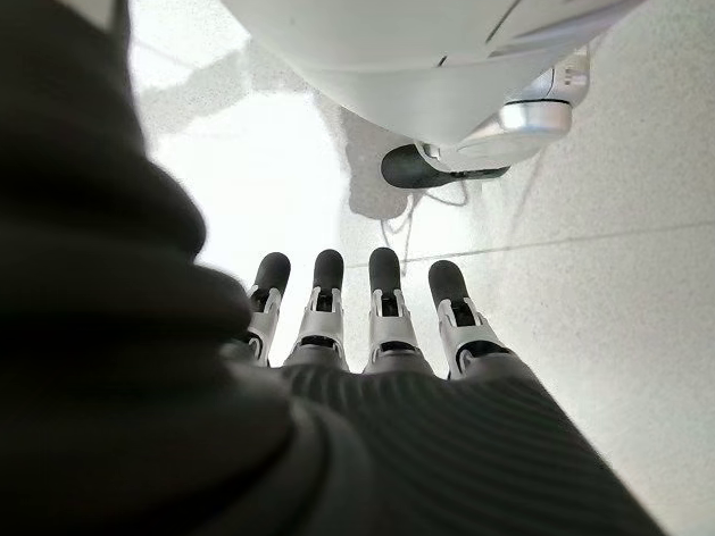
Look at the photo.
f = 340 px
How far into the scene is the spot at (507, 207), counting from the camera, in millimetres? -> 554 mm.
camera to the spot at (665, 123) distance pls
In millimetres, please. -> 532 mm.
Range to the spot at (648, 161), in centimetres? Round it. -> 54 cm.
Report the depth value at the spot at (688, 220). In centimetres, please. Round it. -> 55 cm.
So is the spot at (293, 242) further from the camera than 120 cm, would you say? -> No.
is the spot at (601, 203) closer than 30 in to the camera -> Yes.
